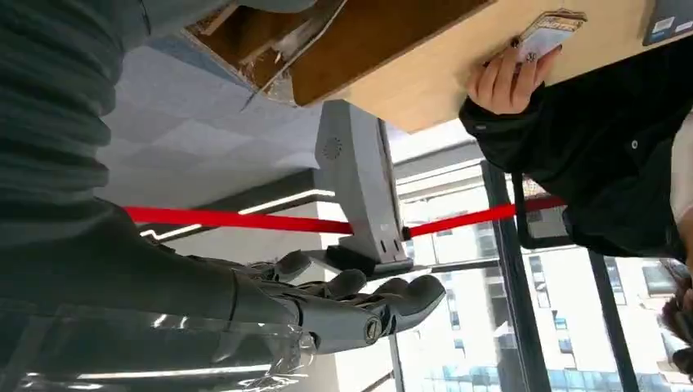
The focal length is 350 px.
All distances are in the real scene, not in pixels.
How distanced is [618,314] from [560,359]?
0.625 meters

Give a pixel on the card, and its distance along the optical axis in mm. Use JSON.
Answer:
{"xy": [544, 30], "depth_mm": 399}

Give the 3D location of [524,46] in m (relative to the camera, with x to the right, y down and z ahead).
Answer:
(0.211, -0.182, 0.418)

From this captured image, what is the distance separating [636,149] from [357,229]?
89.0cm

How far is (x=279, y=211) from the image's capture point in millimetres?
3740

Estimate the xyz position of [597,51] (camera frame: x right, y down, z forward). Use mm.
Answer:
(337, -198, 471)

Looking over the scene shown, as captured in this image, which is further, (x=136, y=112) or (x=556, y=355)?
(x=556, y=355)

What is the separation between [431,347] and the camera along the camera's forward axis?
382.2 cm

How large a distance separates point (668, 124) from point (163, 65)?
1.762 meters

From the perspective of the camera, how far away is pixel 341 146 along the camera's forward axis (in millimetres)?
1400

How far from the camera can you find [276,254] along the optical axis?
12.175 ft

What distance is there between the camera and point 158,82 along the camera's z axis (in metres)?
1.706

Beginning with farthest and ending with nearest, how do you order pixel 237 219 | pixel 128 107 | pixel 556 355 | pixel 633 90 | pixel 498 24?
1. pixel 556 355
2. pixel 128 107
3. pixel 237 219
4. pixel 633 90
5. pixel 498 24

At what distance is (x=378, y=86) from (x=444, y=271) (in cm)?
359.3

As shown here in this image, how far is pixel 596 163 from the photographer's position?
2.062ft

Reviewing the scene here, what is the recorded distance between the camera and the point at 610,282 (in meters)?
2.868

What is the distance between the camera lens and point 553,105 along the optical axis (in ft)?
2.075

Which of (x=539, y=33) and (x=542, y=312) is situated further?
(x=542, y=312)
